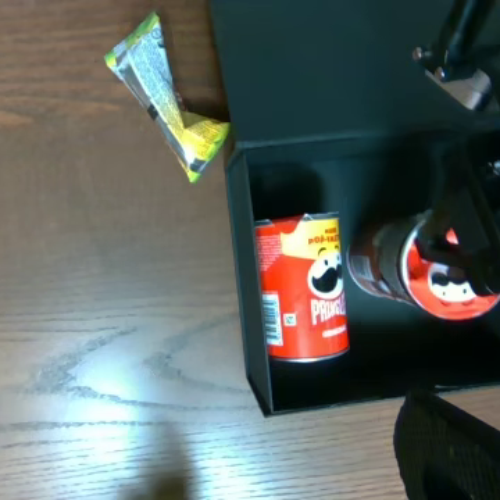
If this photo were flipped left to right, which half would the part of the box at column 345, row 118 appear in, left or right? Return JSON.
Answer:
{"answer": "left"}
If the gripper is at the image centre, which way, left or right, must it move in the image to get away from the box at column 345, row 118? Return JSON.
Answer:
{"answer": "left"}
